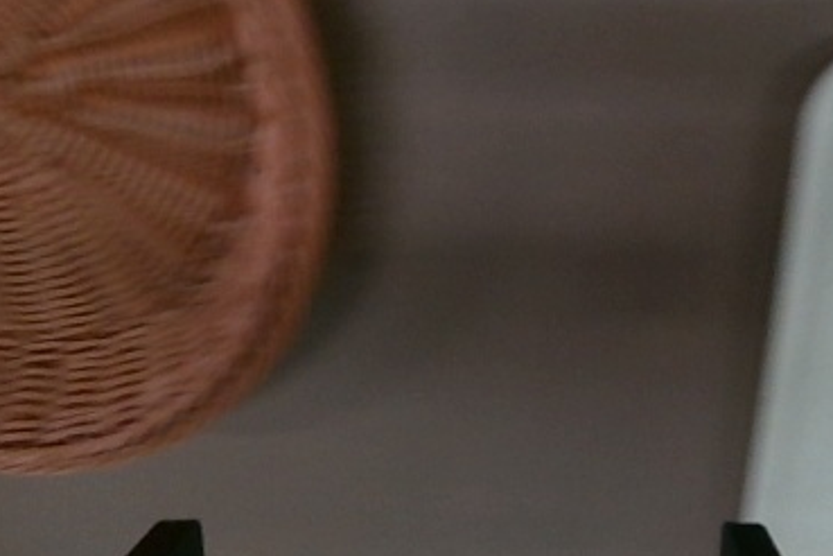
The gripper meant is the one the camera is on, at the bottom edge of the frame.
**Question:** What's the distance between the gripper's fingertips and the basket at (68, 125)?
(a) 419 millimeters
(b) 153 millimeters
(c) 253 millimeters
**Answer:** (c) 253 millimeters

